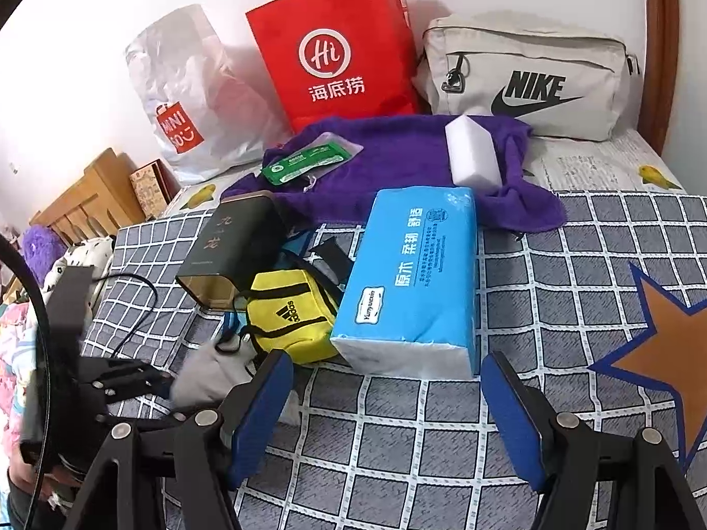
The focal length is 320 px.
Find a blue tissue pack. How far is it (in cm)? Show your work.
Position in the image: (416, 277)
Edges: (348, 284), (475, 283)
Span in the image = √((475 − 348)² + (284 − 283)²) = 127 px
Real span ≈ 8.7 cm
Distance from the camera = focal length × real span / span in the image = 320 × 8.7 / 127 = 21.9 cm
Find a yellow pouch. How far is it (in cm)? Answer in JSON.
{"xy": [290, 313], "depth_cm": 25.1}
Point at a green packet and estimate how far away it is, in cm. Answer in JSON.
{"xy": [306, 161], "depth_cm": 42.6}
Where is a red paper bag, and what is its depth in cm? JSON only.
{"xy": [334, 51], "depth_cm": 38.8}
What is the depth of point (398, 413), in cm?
20.6
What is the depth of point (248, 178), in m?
0.38
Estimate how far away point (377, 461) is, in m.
0.19
